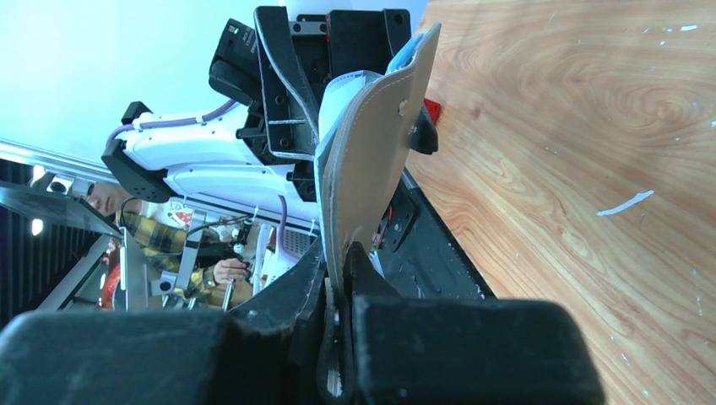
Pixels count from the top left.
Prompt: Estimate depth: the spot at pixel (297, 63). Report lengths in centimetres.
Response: 23.6 cm

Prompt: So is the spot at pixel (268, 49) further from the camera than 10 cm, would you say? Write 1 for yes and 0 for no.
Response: 1

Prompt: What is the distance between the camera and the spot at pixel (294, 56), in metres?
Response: 0.237 m

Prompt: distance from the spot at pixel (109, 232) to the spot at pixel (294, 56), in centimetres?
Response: 77.9 cm

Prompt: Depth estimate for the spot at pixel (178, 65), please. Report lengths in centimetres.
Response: 69.5 cm

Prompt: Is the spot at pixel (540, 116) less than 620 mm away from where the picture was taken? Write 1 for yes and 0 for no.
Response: 1

